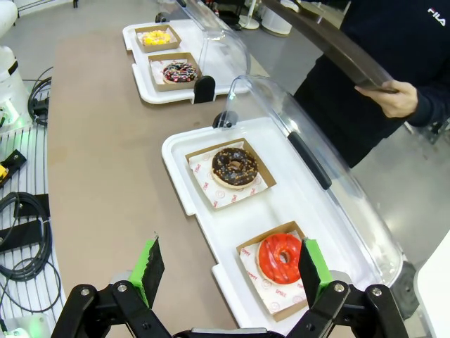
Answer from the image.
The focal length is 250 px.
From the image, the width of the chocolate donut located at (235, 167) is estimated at 0.092 m.
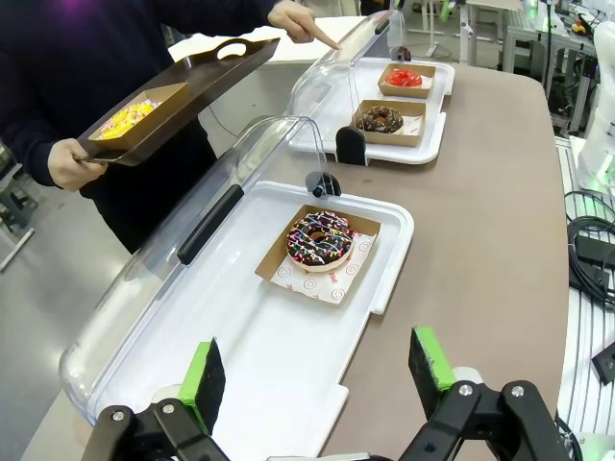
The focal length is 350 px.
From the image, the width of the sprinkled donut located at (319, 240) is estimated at 0.089 m.
